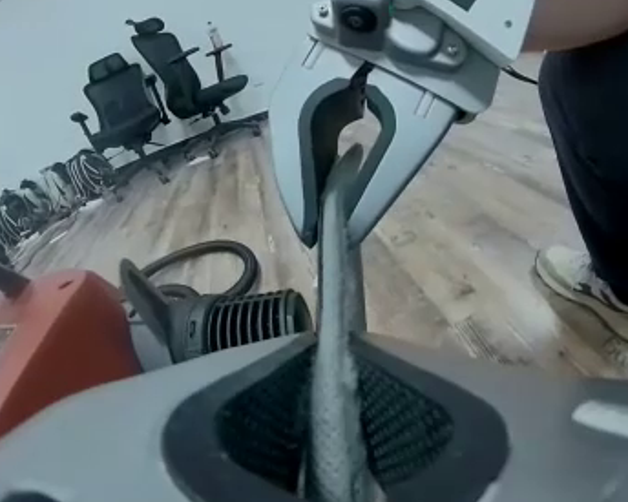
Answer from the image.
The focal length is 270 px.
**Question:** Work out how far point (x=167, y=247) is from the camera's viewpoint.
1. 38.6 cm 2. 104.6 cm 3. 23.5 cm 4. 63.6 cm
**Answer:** 2

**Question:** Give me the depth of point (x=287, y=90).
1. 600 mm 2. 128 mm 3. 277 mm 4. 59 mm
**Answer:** 2

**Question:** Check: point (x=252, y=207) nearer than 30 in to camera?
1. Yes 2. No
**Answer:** 2

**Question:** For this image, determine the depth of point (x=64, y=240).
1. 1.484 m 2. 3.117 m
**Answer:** 1

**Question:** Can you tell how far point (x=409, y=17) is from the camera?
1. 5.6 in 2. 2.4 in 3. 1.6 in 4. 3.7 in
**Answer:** 4

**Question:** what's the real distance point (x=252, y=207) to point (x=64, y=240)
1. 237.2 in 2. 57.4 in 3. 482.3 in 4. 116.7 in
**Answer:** 2

